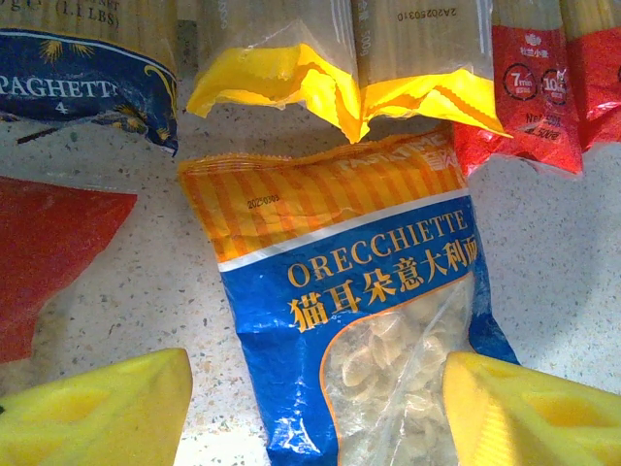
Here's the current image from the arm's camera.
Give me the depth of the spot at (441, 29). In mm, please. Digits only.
169
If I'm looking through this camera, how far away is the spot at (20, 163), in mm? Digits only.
194
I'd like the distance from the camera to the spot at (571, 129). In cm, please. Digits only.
21.2
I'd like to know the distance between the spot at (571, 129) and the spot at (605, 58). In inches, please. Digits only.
2.5
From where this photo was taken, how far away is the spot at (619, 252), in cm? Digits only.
35.1
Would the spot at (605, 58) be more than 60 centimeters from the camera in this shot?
Nope
